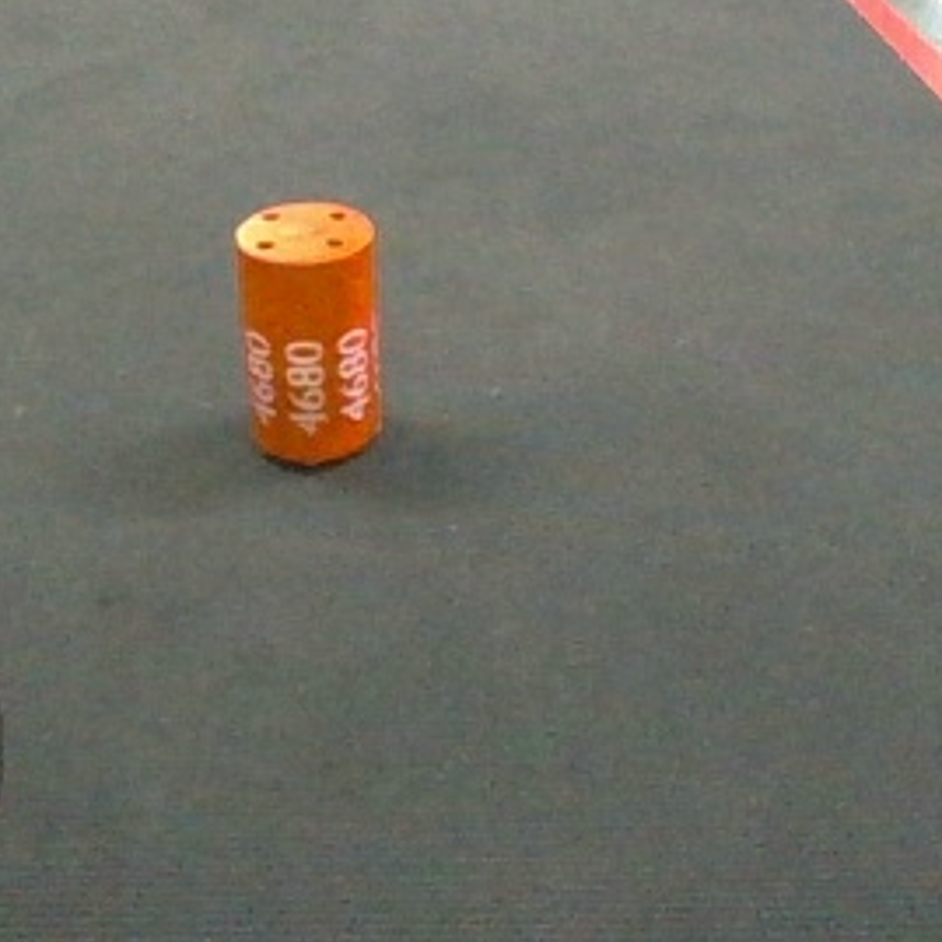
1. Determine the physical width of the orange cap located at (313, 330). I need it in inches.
approx. 1.7 inches
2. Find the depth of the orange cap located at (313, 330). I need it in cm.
approx. 44.1 centimetres
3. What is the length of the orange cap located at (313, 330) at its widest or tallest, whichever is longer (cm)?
approx. 8.7 centimetres
